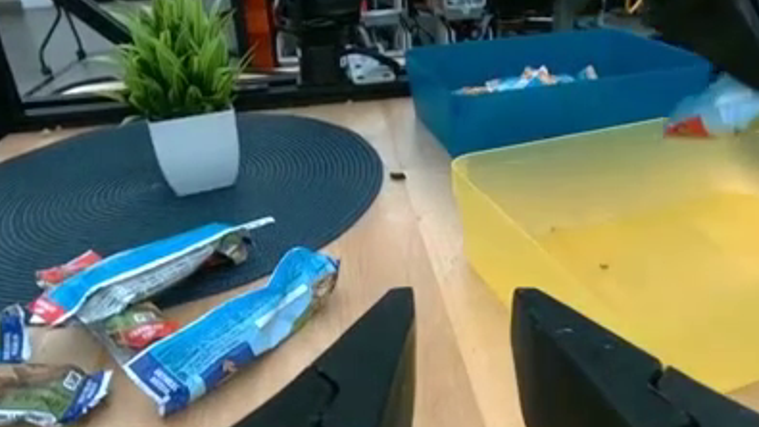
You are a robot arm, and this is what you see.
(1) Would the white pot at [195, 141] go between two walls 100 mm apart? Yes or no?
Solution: Yes.
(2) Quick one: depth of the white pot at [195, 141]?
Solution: 482 mm.
